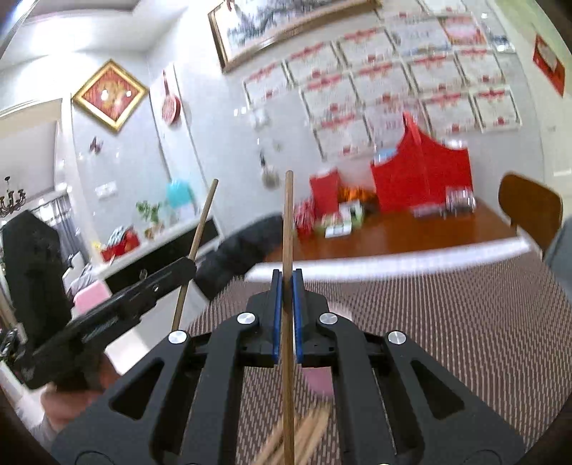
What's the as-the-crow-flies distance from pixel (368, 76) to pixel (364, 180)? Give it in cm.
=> ~50.3cm
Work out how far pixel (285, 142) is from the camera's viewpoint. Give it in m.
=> ~1.101m
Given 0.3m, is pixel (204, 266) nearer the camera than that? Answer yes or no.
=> no
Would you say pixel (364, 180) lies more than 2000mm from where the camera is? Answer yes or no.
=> no
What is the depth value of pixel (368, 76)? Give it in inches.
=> ~31.4in
